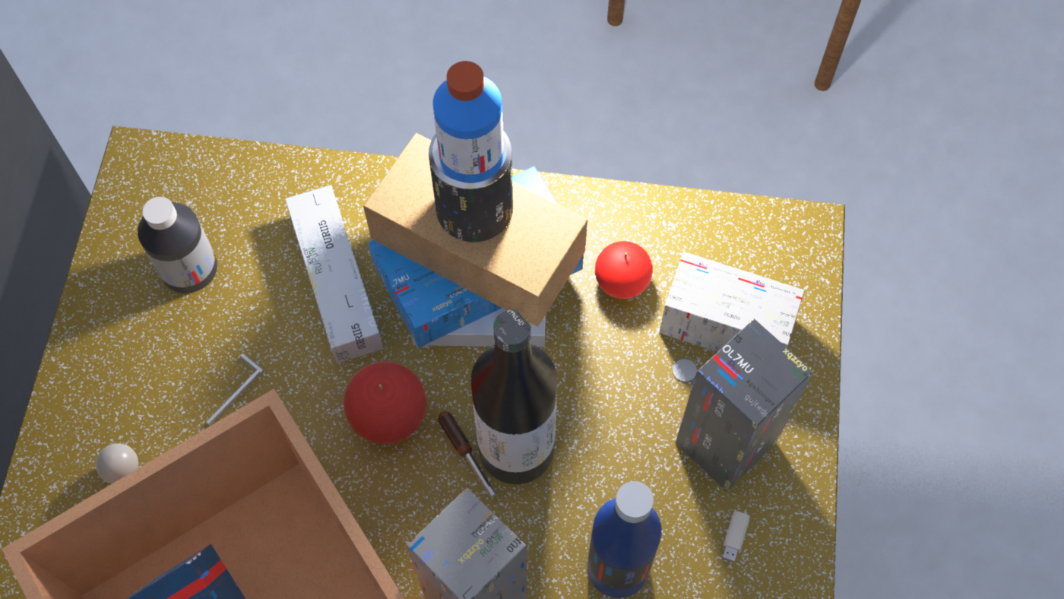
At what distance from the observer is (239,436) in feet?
3.837

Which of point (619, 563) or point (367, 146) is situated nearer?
point (619, 563)

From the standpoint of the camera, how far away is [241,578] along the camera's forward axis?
4.123ft

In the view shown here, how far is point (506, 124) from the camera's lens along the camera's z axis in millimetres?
2230

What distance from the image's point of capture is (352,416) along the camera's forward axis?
1.270m

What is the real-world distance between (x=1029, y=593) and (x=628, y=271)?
946 mm

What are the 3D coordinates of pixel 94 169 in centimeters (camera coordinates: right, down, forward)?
(-73.2, -21.7, 219.3)

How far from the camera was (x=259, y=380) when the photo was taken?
1346 millimetres

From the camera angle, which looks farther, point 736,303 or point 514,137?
point 514,137

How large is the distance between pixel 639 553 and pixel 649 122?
123.3cm

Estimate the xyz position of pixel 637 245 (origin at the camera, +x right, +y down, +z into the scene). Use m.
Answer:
(0.109, -0.056, 1.357)

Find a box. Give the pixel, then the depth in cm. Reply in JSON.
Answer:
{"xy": [334, 274], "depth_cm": 135.0}

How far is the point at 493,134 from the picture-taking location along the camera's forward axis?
3.578 feet

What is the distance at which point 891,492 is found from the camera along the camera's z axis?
6.417 ft

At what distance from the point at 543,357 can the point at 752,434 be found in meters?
0.193

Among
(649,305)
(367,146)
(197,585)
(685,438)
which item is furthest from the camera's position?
(367,146)

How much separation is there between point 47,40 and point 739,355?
5.351ft

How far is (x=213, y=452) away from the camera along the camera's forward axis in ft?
3.821
